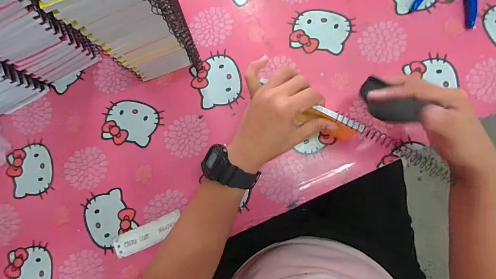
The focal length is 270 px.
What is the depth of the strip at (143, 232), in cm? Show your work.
Edges: (113, 246), (179, 217)
Real span ≈ 10.5 cm
Span in the image = √((179 - 113)² + (246 - 217)²) = 72 px
Depth = focal length × real span / span in the image = 270 × 10.5 / 72 = 39.4 cm
